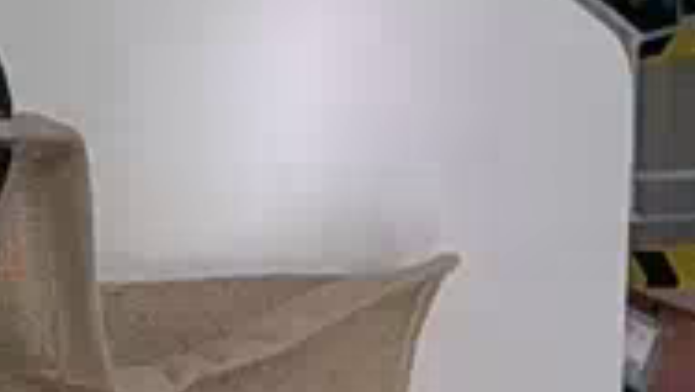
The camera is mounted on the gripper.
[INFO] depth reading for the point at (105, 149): 30.0 cm
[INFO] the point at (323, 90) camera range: 38.5 cm
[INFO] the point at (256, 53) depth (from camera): 35.6 cm
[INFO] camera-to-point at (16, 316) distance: 26.6 cm
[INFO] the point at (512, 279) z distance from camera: 48.3 cm
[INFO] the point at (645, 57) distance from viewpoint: 232.3 cm
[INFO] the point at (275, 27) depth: 36.6 cm
